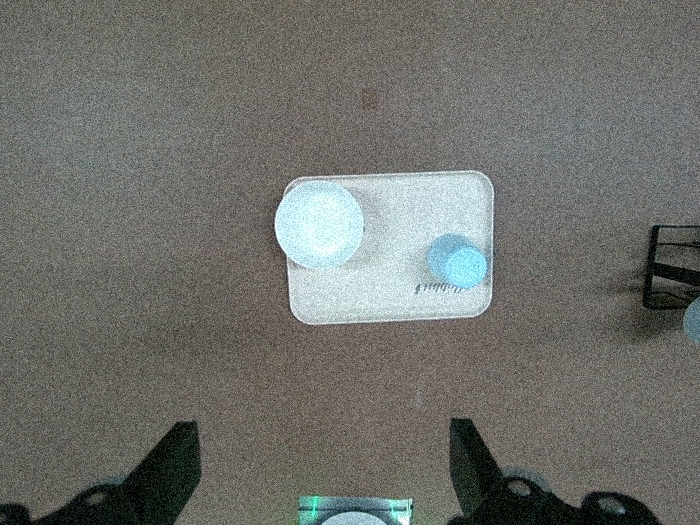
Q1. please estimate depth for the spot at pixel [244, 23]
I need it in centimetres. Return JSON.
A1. {"result_cm": 57.2}

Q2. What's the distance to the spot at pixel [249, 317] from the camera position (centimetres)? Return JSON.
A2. {"result_cm": 64.7}

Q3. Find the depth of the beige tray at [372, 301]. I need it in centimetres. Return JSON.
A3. {"result_cm": 64.6}

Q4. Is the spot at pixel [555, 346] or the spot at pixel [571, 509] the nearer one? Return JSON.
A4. {"result": "spot at pixel [571, 509]"}

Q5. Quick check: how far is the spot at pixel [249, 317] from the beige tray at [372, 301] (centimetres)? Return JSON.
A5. {"result_cm": 18.8}

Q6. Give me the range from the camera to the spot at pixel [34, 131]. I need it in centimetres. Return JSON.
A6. {"result_cm": 59.1}

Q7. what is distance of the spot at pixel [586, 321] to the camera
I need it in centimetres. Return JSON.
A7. {"result_cm": 66.2}

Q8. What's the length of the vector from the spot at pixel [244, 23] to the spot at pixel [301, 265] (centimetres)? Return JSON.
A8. {"result_cm": 33.8}

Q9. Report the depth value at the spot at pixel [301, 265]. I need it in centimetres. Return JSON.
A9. {"result_cm": 58.7}

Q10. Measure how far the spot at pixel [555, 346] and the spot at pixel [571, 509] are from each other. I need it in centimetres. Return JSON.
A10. {"result_cm": 62.7}

